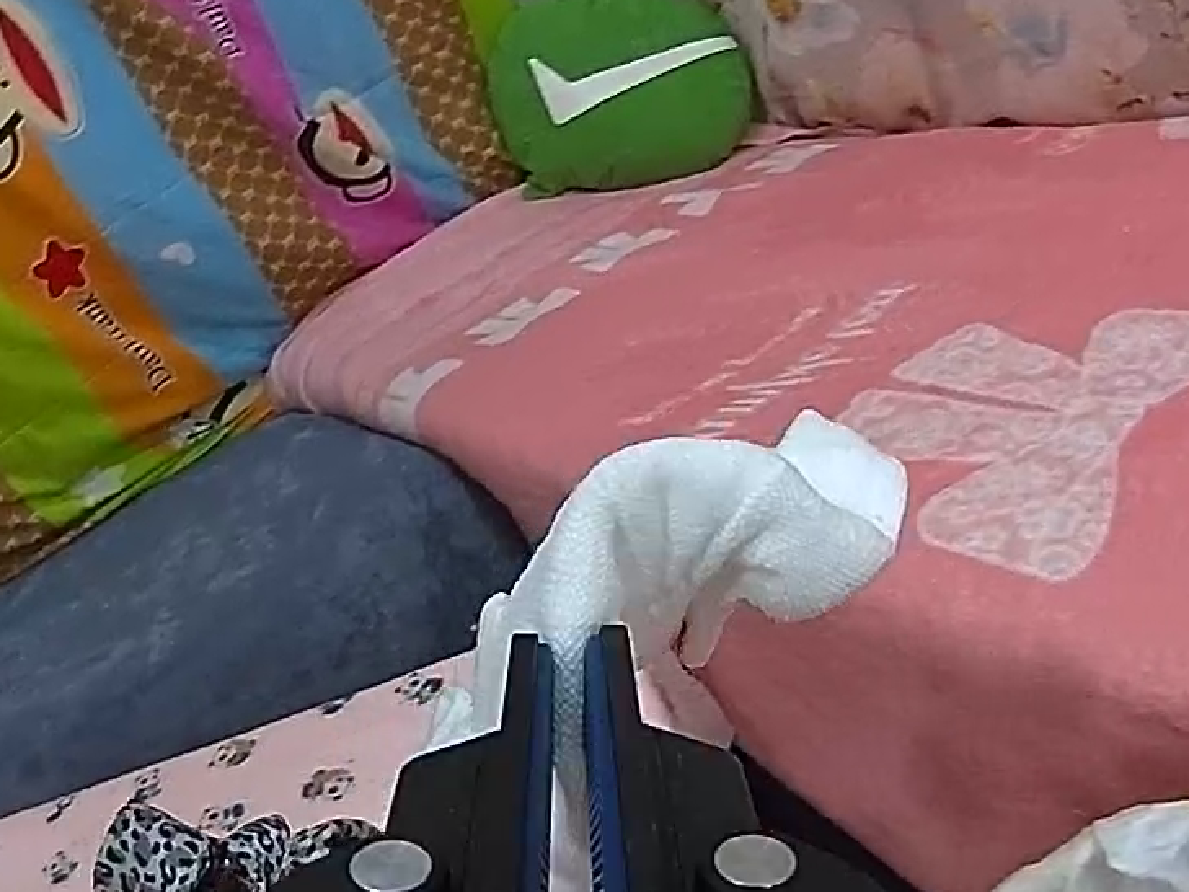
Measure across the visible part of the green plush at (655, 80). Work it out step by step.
Physical size ≈ 34.8 cm
Endpoints: (490, 93), (750, 73)
Size in pixels = sqrt((750 - 490)^2 + (93 - 73)^2) = 261 px
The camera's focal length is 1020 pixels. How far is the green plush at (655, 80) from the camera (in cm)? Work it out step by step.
Distance = focal length * physical size / size in pixels = 1020 * 34.8 / 261 = 136.0 cm
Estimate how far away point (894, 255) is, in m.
0.822
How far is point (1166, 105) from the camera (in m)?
0.849
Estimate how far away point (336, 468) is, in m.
0.993
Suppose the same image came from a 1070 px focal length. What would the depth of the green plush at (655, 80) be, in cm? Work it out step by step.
Distance = focal length * physical size / size in pixels = 1070 * 34.8 / 261 = 142.7 cm
